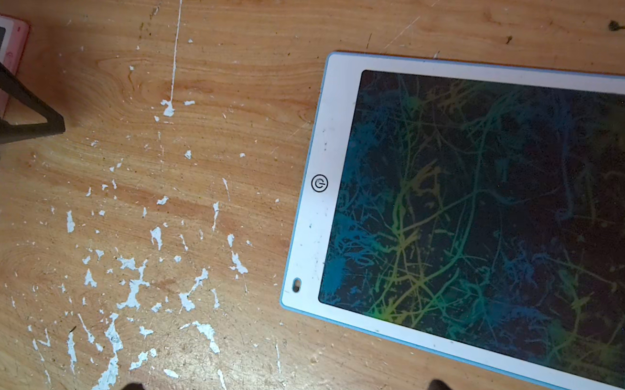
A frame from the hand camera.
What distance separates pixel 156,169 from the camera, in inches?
The depth is 11.0 in.
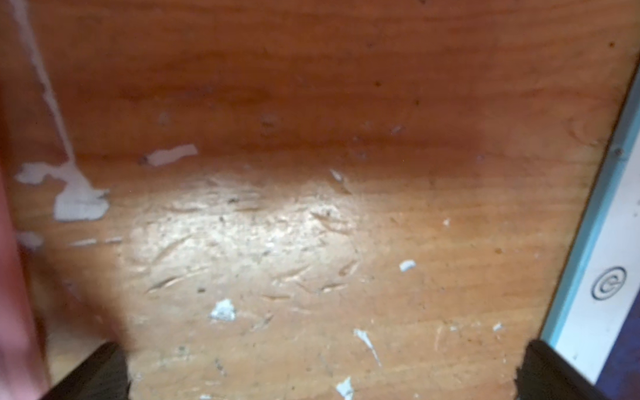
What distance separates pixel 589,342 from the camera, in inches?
The depth is 5.8 in.
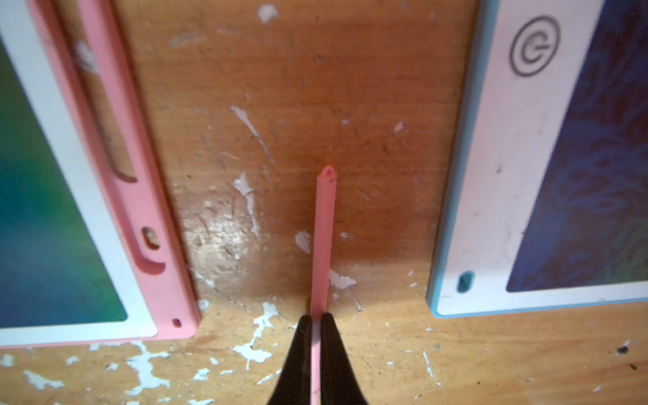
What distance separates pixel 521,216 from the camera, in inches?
The depth is 3.2 in.
